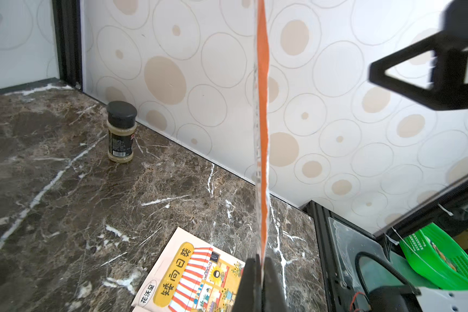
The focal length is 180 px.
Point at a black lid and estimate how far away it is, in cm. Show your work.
Location: (122, 111)
Opposite edges: (118, 127), (123, 101)
Apparent span = √((123 − 118)² + (127 − 101)²) = 26 px
Real span ≈ 4.3 cm
Depth = focal length × real span / apparent span = 180 × 4.3 / 26 = 29.8 cm
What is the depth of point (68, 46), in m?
0.402
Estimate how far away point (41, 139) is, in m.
0.306
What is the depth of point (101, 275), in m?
0.236
